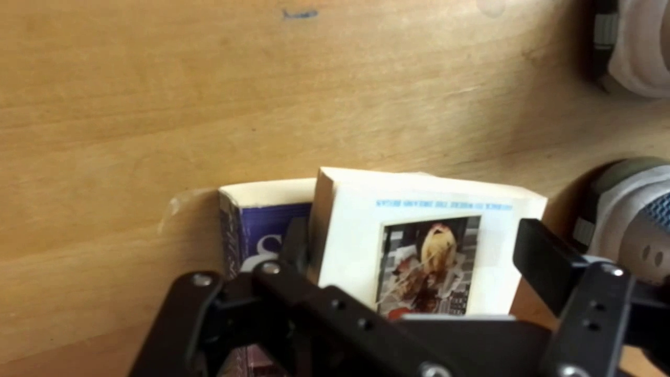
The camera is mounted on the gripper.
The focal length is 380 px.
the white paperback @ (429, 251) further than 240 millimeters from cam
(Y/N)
N
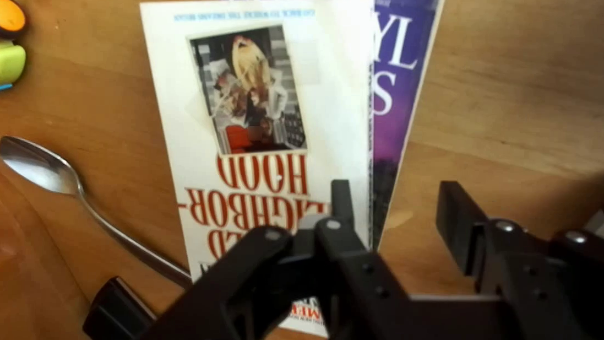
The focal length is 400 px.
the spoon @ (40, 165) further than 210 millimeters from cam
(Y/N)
Y
